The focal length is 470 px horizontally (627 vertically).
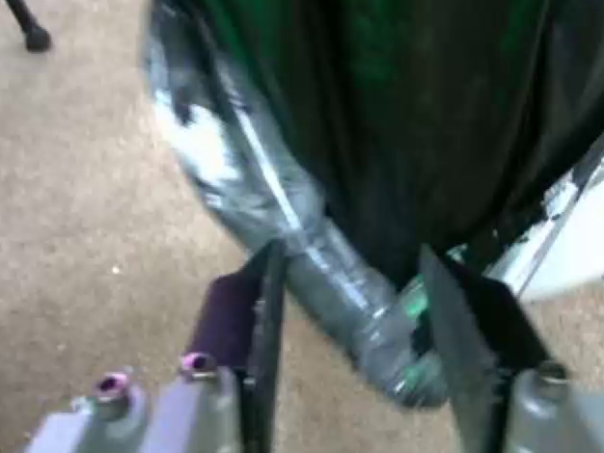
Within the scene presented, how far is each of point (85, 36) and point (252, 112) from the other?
64.6cm

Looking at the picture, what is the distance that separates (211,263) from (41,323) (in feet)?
0.526

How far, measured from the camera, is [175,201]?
0.545 meters

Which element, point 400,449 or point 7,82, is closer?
point 400,449

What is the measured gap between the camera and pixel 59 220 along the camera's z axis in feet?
1.692

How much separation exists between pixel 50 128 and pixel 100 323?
259 millimetres

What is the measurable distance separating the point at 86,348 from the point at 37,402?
0.050m

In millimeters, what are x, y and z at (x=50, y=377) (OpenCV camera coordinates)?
(-216, 98, 406)

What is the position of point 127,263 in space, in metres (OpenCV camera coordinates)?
(-0.179, 0.029, 0.486)

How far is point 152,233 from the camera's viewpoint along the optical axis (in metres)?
0.514

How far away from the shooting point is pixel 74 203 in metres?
0.532

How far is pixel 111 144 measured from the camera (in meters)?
0.596

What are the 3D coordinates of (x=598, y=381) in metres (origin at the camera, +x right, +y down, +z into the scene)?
(0.282, 0.110, 0.426)

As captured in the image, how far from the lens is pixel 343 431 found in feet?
1.263

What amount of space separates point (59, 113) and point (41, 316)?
0.846 ft

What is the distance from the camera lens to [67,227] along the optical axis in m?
0.511

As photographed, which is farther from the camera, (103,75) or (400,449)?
(103,75)

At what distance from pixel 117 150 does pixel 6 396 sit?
26.5 cm

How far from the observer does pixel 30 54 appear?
0.684 metres

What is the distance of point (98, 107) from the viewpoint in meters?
0.638
